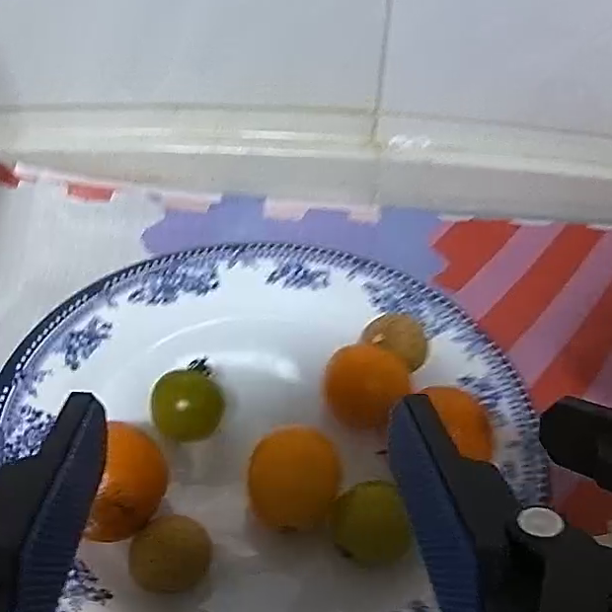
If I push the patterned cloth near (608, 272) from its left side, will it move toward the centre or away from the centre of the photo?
Away from the centre
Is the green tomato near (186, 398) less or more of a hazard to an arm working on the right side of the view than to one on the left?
Less
